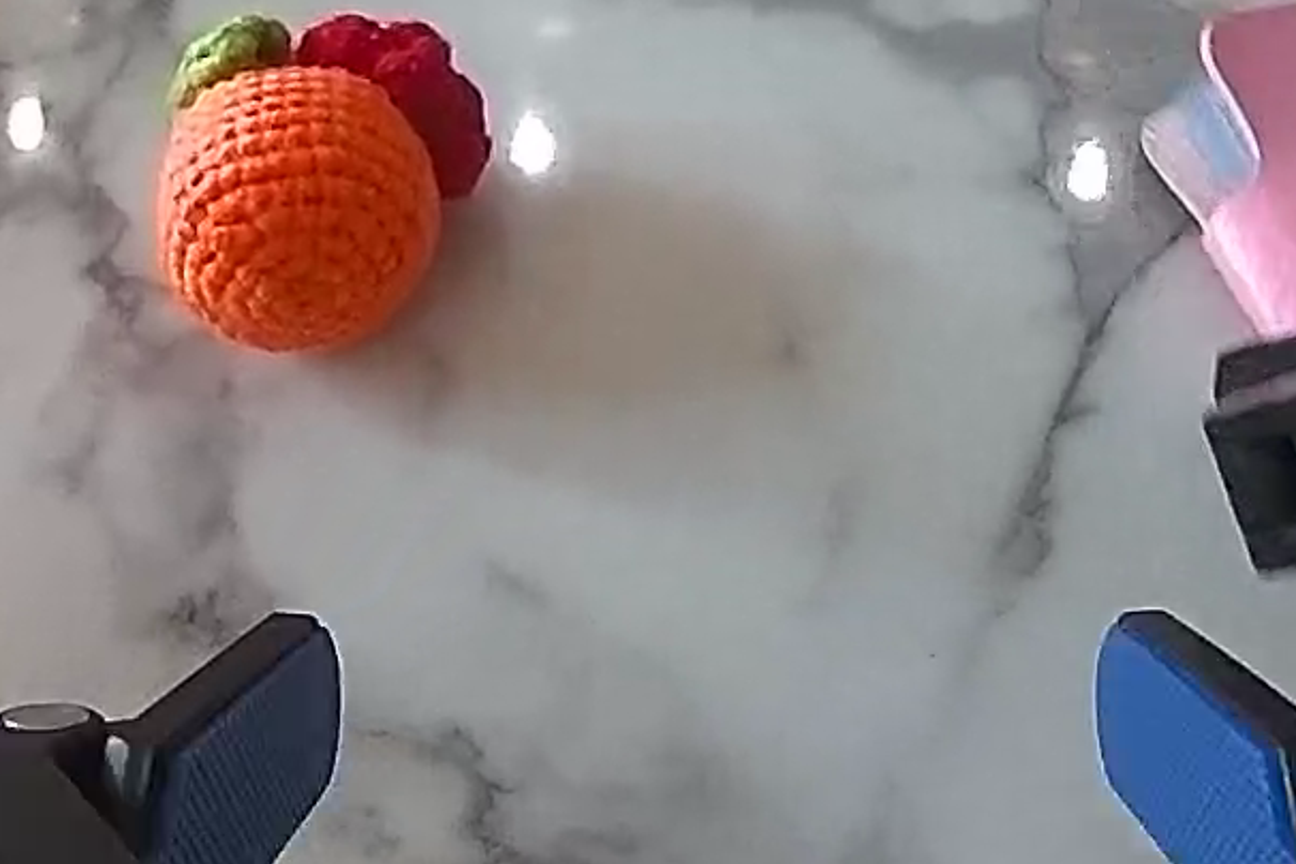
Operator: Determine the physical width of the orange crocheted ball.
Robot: Approx. 1.6 inches.
